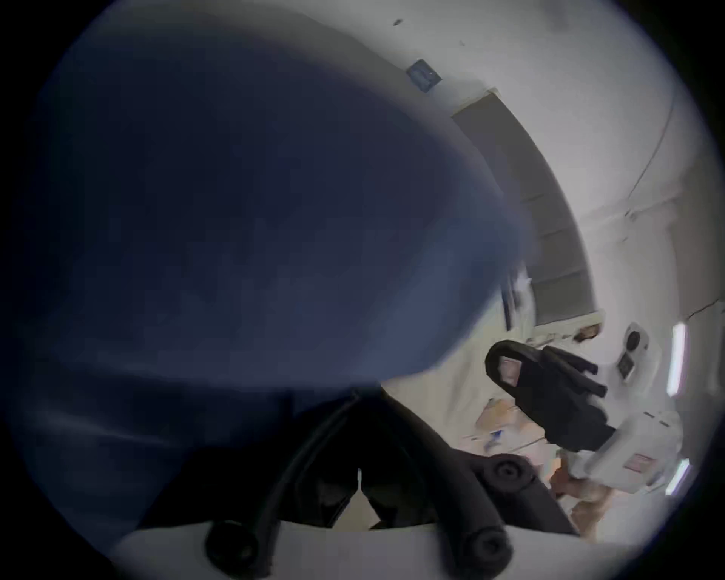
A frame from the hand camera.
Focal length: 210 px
How far away from the viewer does the surface at 513,154 sit? Use a full sentence.
The surface at 513,154 is at a depth of 644 millimeters.

How far apart, point to point, are the surface at 548,258 and the surface at 513,154? Use a full sentence.
Measured point to point, the surface at 548,258 and the surface at 513,154 are 467 millimeters apart.

Tell me the distance between the surface at 540,203 and the surface at 535,215. Use a full sentence.
The distance from the surface at 540,203 to the surface at 535,215 is 57 millimeters.

What's the range from the camera to the surface at 535,215? Use a full sentence.
The depth of the surface at 535,215 is 621 millimeters.

What's the z-distance of the surface at 540,203 from the camera? Use a full sentence.
Along the camera's viewing axis, the surface at 540,203 is 602 millimeters out.

Quick one: depth of the surface at 548,258? Use a full sentence.
Looking through the camera, the surface at 548,258 is about 602 millimeters away.

